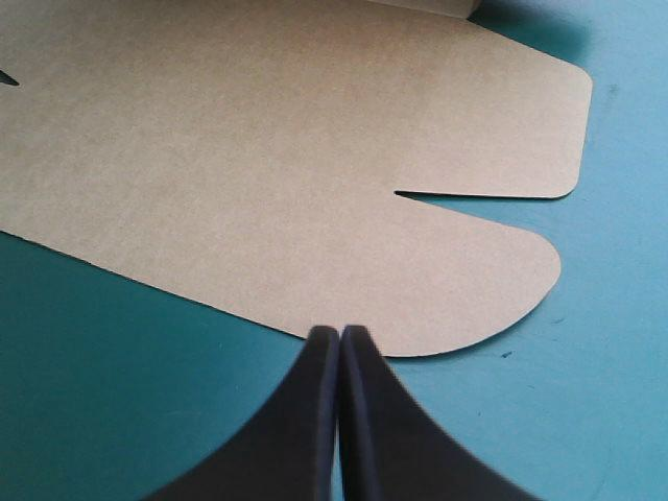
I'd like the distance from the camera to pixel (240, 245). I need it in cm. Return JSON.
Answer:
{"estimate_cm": 28.4}
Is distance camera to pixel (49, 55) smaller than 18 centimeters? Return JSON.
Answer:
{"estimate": false}
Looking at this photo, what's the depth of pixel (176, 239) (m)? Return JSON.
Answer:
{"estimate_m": 0.286}
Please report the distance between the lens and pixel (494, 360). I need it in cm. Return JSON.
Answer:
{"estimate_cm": 24.6}
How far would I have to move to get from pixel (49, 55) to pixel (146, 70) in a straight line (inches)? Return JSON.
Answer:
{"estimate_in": 3.0}
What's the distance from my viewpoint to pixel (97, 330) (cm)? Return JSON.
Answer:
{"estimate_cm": 25.8}
